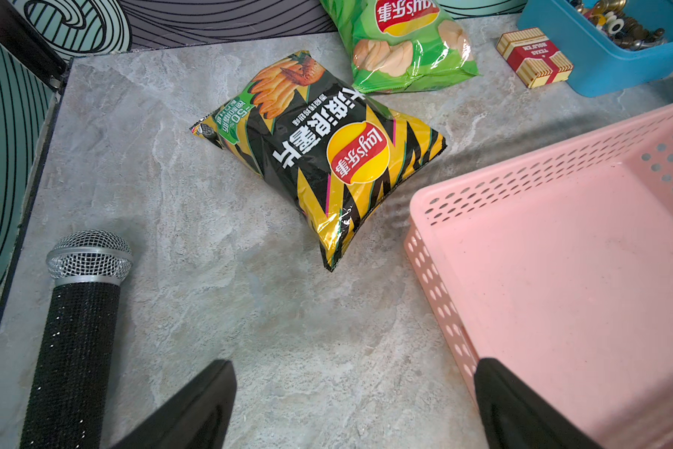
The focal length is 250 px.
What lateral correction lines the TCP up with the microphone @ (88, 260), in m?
Left: 0.204 m
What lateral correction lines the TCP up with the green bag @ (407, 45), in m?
Right: 0.061 m
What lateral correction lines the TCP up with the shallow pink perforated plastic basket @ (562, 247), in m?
Right: 0.221 m
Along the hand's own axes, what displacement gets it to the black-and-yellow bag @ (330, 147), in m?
Left: 0.021 m, up: 0.047 m, forward: 0.169 m
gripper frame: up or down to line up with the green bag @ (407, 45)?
Up
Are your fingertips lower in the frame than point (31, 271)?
Yes
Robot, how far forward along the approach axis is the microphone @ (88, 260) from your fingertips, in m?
0.099 m
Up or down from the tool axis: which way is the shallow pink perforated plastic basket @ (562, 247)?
Down
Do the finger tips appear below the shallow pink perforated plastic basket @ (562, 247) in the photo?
Yes
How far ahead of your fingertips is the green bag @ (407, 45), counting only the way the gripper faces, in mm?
284 mm
